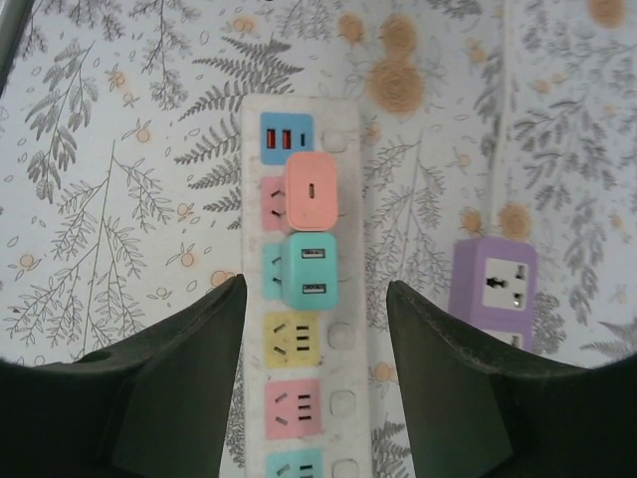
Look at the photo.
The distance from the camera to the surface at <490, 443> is 2.5in.
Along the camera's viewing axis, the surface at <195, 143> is 10.6in out.
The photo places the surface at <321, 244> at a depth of 8.0in.
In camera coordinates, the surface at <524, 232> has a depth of 12.3in.
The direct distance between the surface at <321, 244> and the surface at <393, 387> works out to 5.5in.
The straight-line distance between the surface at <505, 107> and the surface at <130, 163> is 11.4in.
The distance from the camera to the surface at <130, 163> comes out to 10.2in.
